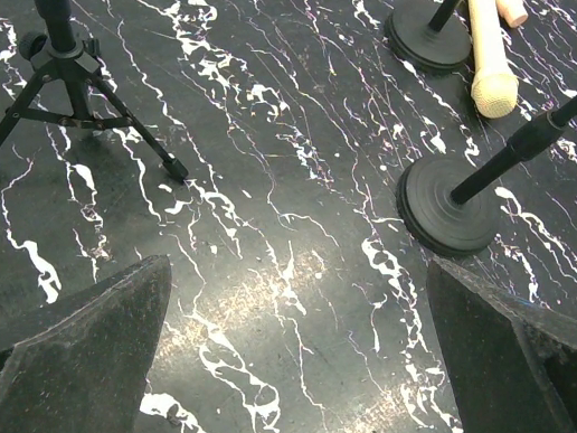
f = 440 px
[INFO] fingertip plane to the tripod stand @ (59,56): 0.181 m
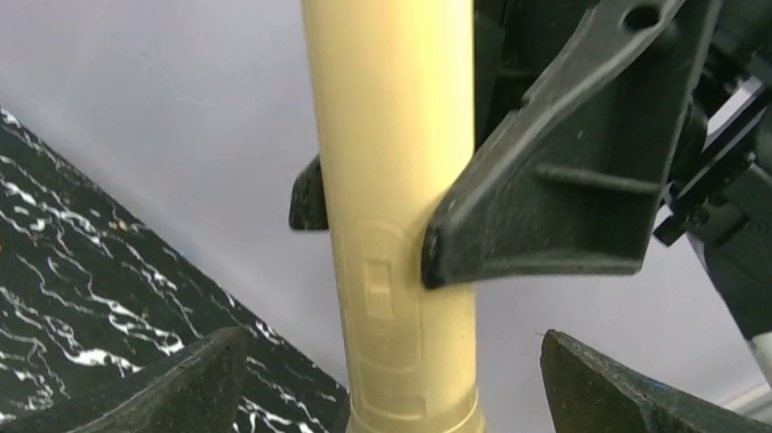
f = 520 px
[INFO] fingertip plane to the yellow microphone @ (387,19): 0.010 m
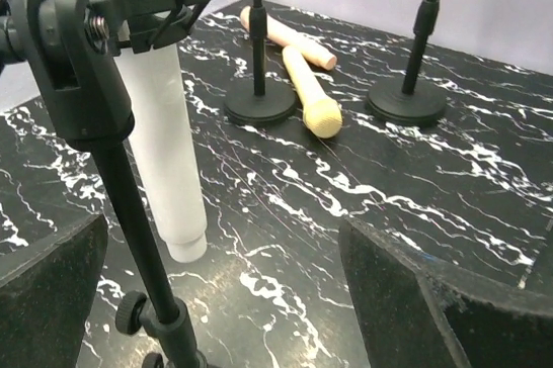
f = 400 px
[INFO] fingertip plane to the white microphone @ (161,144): 0.059 m
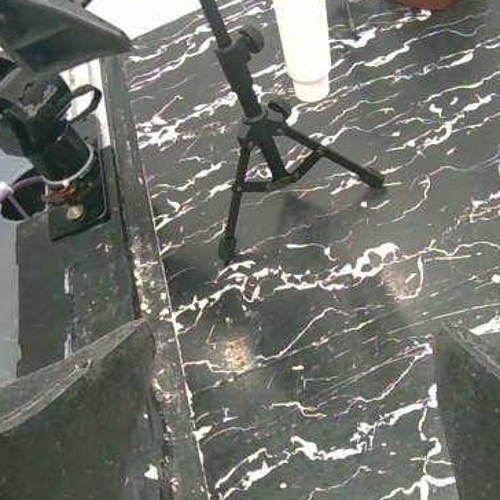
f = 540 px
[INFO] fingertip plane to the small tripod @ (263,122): 0.298 m
